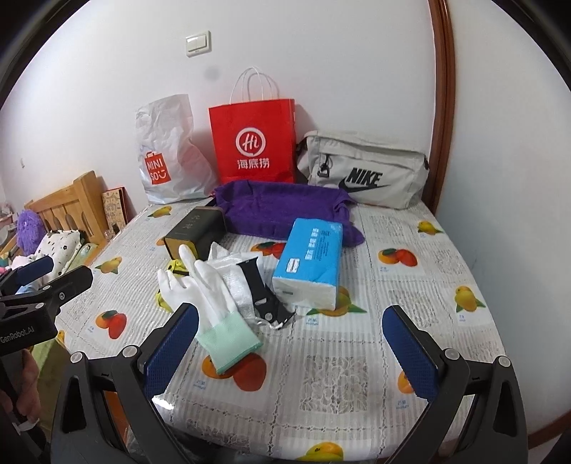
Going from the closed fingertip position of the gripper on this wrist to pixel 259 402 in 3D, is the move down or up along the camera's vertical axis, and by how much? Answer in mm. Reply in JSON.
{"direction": "down", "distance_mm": 146}

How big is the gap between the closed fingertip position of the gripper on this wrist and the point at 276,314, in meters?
0.177

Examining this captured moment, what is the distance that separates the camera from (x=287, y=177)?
621mm

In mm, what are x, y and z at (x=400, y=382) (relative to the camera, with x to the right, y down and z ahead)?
(135, 171, 204)

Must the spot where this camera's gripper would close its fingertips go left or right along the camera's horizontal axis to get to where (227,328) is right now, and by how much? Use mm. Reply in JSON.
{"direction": "left", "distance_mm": 82}

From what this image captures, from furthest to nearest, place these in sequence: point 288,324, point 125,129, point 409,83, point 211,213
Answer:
point 125,129
point 409,83
point 211,213
point 288,324

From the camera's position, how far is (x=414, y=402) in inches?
7.03

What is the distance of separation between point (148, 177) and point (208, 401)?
2.086 ft

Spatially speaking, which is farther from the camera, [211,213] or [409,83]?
[409,83]

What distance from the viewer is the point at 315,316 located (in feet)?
0.985

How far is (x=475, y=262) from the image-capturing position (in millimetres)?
468

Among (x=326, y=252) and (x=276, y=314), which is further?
(x=326, y=252)

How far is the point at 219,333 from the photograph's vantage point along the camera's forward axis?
25.7 cm

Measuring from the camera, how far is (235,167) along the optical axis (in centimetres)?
61.5

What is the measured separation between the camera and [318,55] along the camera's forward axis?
0.488 metres

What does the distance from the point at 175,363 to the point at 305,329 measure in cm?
22.9

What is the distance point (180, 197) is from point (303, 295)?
506mm

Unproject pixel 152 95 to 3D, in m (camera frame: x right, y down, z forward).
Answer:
(-0.508, -0.543, 0.560)

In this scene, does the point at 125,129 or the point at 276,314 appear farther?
the point at 125,129

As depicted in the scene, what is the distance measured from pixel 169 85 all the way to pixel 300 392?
91.1 centimetres

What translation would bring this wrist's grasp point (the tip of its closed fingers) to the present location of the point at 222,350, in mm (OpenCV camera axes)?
(-85, 98, 111)

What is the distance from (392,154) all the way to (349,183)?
14.9 cm

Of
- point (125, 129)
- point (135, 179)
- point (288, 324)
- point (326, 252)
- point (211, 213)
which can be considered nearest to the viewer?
point (288, 324)

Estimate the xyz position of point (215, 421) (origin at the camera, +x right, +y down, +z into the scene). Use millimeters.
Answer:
(-85, 203, 177)

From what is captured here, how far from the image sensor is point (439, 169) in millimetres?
618

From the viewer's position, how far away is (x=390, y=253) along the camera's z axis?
0.404 metres

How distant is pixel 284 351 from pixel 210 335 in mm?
98
